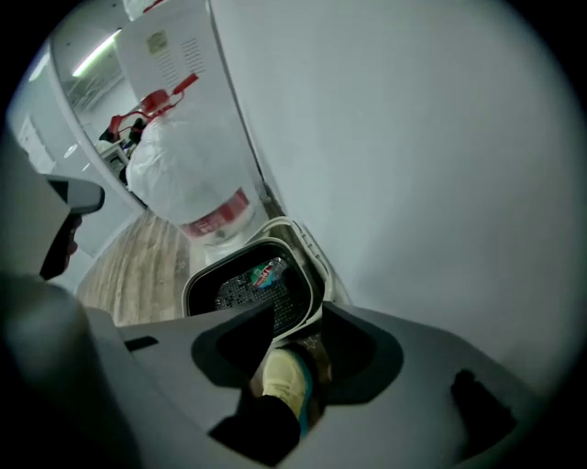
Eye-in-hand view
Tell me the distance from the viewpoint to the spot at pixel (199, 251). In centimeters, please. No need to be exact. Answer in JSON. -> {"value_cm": 54}
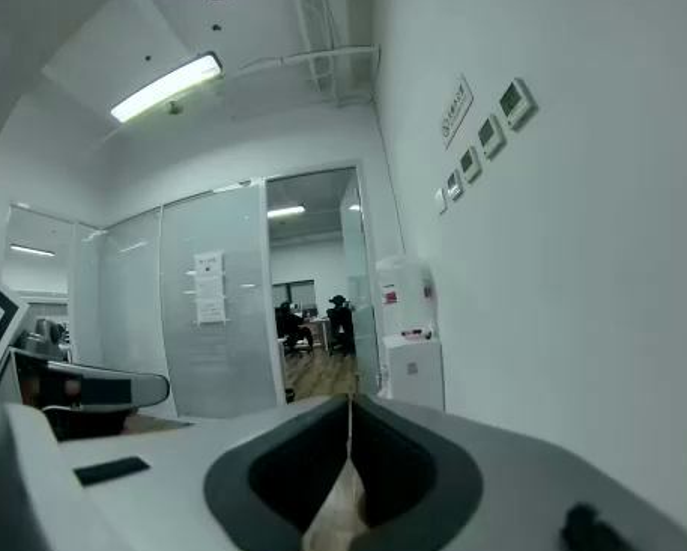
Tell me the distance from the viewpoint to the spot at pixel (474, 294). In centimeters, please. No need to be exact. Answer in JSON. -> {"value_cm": 72}
